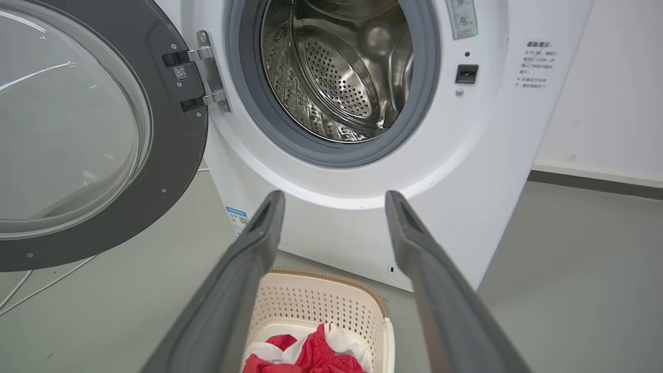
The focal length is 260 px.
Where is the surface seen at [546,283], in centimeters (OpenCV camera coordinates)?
(51.1, 23.3, 58.2)

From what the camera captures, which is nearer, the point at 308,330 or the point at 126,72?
the point at 126,72

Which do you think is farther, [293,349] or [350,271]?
[350,271]

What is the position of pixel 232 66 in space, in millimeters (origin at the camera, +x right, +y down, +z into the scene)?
(-163, -201, 438)

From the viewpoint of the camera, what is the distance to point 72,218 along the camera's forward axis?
389 mm

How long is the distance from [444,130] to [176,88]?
420 millimetres

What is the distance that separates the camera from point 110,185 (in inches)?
15.90

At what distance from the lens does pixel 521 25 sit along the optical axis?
0.810ft

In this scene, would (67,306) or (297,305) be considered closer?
(297,305)

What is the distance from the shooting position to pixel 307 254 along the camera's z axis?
64.0 cm

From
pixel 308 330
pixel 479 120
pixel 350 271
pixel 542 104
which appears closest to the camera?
pixel 542 104

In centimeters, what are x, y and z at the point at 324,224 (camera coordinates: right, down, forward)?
(-0.8, 8.6, 54.5)

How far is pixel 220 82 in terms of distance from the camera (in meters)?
0.465

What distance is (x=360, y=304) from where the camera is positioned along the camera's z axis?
471 mm

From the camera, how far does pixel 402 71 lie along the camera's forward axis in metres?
0.676

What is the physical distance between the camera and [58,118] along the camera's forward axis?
334mm

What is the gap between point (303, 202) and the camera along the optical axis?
533mm

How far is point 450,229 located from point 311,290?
28.3 centimetres

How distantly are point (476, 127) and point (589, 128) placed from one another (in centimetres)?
72.1

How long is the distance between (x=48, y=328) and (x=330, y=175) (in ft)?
2.589

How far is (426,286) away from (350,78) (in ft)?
2.467

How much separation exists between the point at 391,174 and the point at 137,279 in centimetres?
73.9

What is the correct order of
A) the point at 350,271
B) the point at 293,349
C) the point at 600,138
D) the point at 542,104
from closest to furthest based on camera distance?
the point at 542,104
the point at 293,349
the point at 350,271
the point at 600,138
